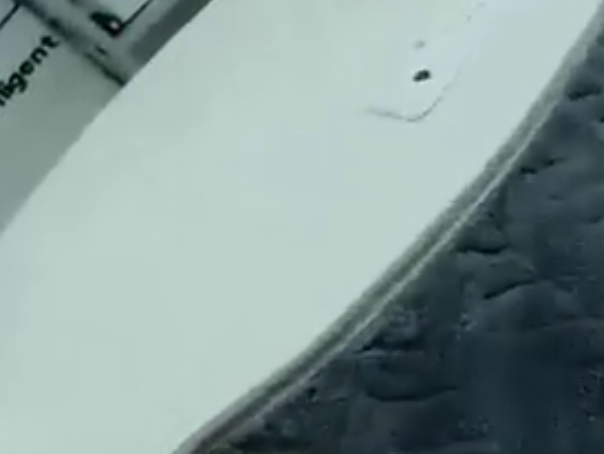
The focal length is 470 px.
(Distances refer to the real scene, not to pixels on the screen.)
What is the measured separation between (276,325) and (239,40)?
39.1cm

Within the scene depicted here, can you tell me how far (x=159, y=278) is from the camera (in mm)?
266

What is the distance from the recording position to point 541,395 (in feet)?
0.365

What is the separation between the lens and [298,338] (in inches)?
7.08

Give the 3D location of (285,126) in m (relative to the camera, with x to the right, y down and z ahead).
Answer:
(-0.008, -0.065, 0.299)

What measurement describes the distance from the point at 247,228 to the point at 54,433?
0.165m

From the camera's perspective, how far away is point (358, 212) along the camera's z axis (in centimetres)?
20.9

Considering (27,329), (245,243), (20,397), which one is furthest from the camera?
(27,329)

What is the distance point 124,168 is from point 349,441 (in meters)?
0.382

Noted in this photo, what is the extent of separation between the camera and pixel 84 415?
220mm

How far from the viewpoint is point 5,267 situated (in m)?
0.504

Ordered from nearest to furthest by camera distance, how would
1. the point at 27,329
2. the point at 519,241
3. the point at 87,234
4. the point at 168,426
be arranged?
the point at 519,241, the point at 168,426, the point at 27,329, the point at 87,234

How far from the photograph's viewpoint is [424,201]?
0.191 meters

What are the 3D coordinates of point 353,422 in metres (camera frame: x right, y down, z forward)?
(0.018, 0.058, 0.135)

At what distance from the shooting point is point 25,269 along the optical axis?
0.444 metres

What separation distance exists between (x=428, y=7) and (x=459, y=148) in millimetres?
156

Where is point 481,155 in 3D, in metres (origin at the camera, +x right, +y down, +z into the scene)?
(0.078, -0.032, 0.189)

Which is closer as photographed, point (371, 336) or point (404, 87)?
point (371, 336)

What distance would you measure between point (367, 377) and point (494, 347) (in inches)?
1.69

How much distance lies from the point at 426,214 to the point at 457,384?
7.7 cm

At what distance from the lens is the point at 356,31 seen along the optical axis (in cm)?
33.5

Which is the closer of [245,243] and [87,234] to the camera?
[245,243]

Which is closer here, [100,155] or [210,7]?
[100,155]
